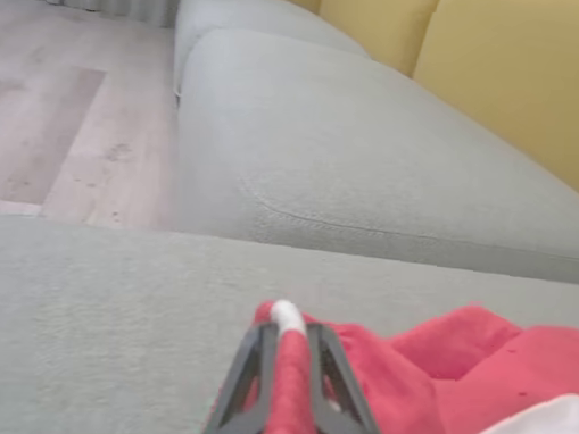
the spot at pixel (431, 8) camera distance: 1616 mm.
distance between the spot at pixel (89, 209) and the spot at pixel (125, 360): 998 mm.
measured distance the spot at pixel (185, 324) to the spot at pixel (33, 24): 2818 mm.
